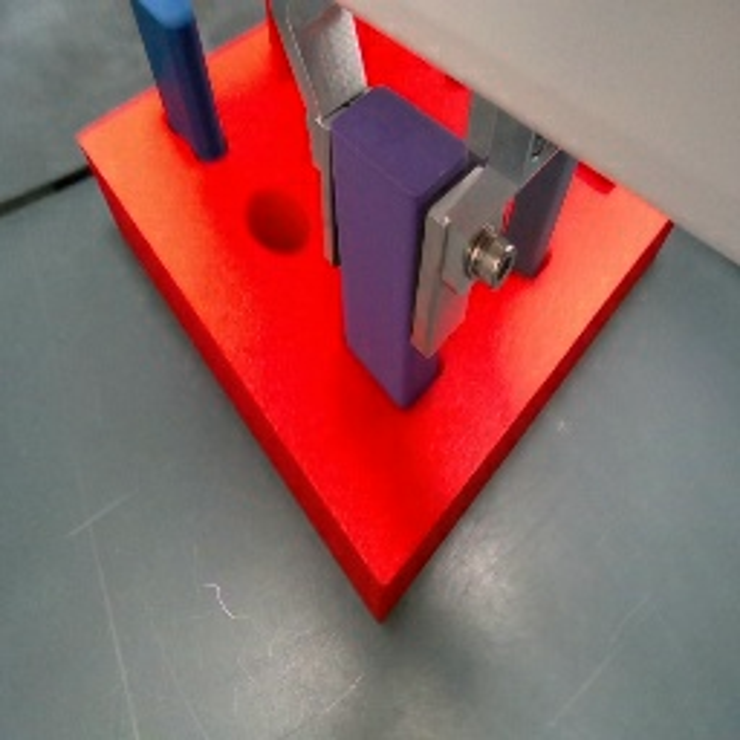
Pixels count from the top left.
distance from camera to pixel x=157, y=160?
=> About 22.7 cm.
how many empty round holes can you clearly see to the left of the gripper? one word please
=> one
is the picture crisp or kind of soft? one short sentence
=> it's a bit soft and low-res, but the main shapes are still clear.
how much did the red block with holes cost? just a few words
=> can't tell from the photo
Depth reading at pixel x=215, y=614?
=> About 18.6 cm.
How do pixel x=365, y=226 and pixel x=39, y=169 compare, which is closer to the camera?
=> Pixel x=365, y=226.
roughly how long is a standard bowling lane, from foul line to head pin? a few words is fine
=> about 60 feet (18 metres)
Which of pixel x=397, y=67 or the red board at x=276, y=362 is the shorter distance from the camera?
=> The red board at x=276, y=362.
